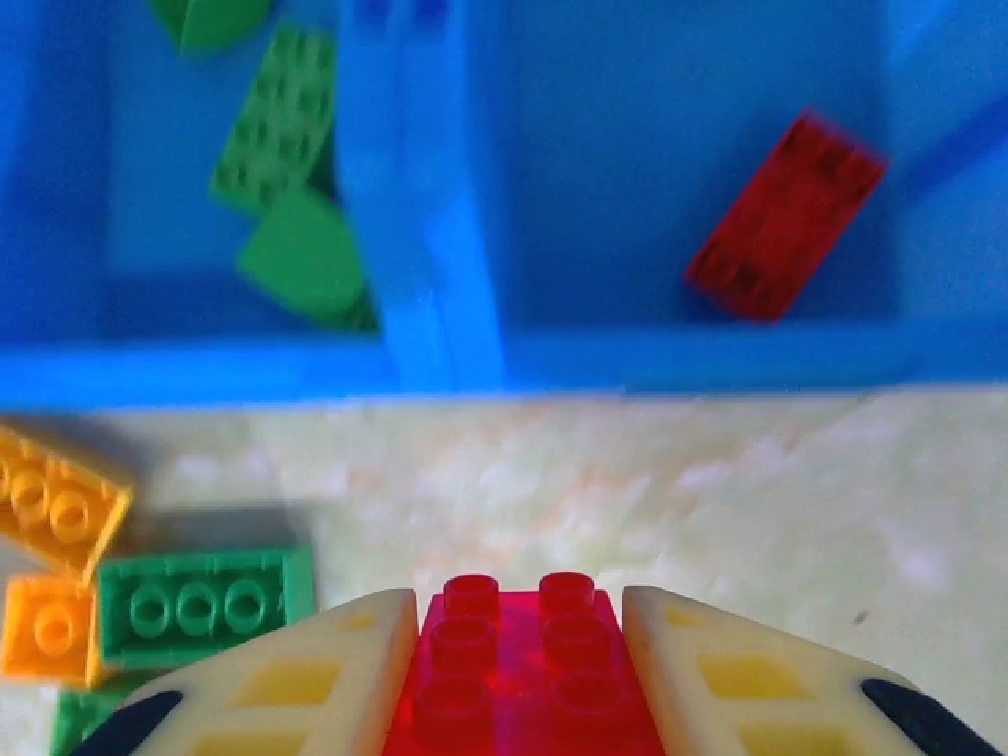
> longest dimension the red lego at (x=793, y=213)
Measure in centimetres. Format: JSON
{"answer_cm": 6.4}
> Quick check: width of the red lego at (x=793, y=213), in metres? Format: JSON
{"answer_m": 0.032}
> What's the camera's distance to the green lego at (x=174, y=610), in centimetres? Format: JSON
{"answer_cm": 19.6}
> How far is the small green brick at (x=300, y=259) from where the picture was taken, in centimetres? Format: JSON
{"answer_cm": 18.5}
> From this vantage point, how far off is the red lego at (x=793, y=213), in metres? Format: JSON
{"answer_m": 0.186}
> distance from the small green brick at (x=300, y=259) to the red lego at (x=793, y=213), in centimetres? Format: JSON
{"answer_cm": 15.0}
